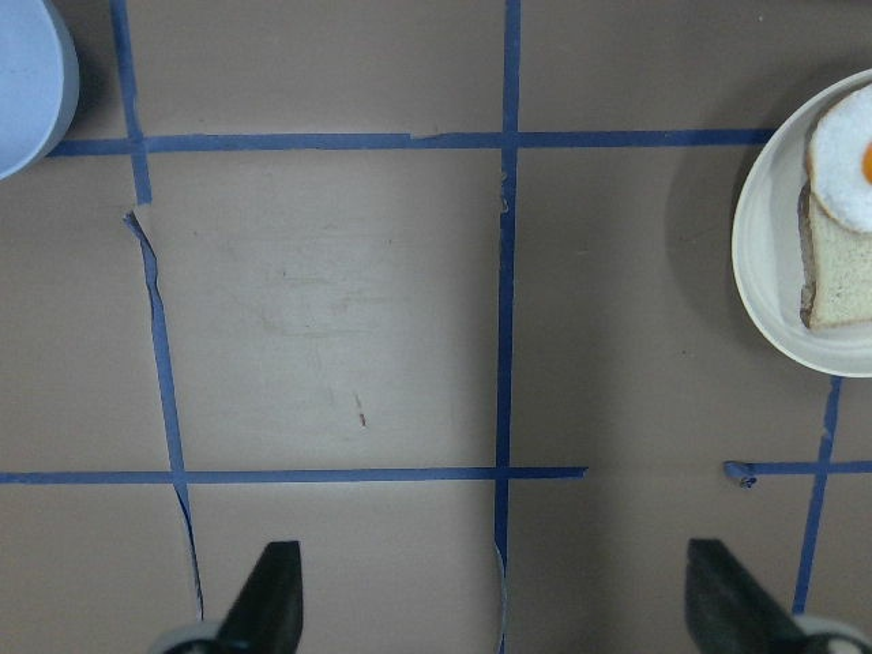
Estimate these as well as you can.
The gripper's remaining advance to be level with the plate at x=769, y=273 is 271 mm.
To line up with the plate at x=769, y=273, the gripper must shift right.
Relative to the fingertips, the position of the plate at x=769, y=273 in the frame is higher.
